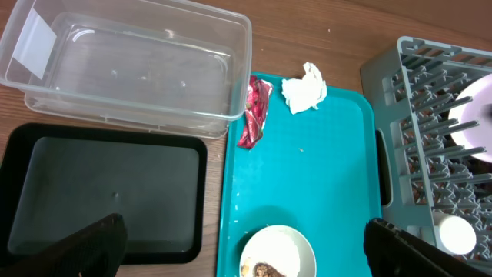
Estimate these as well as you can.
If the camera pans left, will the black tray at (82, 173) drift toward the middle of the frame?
Yes.
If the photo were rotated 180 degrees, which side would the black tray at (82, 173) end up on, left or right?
Right.
